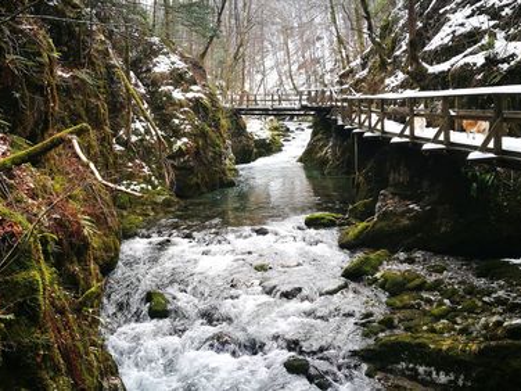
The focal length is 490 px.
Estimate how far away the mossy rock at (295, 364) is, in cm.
731.6
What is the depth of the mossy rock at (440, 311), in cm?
808.6
